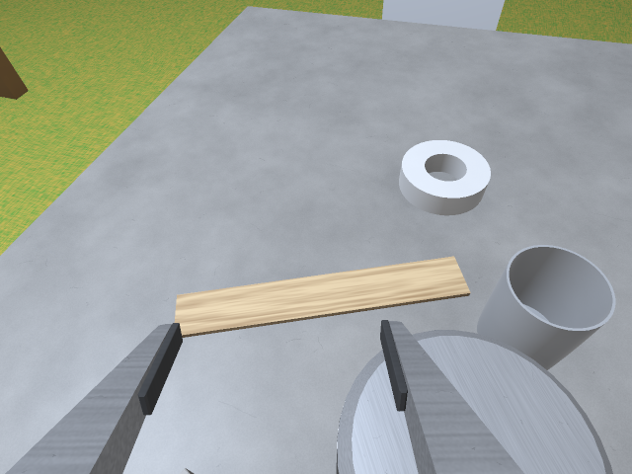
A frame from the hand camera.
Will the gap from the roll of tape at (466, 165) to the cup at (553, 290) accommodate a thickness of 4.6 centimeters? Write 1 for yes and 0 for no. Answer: 1
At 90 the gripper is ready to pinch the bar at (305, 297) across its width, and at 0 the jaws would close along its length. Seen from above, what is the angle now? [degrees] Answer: Approximately 7°.
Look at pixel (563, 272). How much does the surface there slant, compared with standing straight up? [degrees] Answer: Approximately 1°.
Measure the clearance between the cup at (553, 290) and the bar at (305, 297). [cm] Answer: Approximately 1.3 centimeters.
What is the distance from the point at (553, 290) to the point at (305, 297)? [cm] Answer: Approximately 14.7 centimeters.
